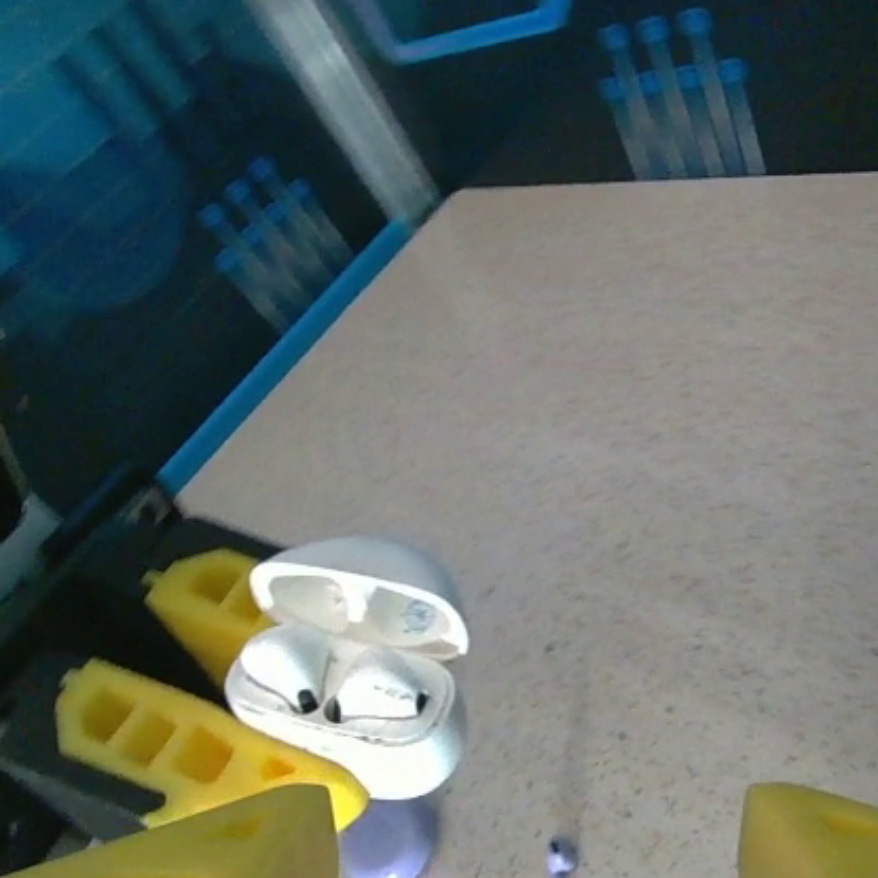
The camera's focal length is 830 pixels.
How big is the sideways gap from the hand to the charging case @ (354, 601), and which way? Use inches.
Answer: left by 1.4 inches
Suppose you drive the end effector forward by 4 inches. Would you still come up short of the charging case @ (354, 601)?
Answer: no
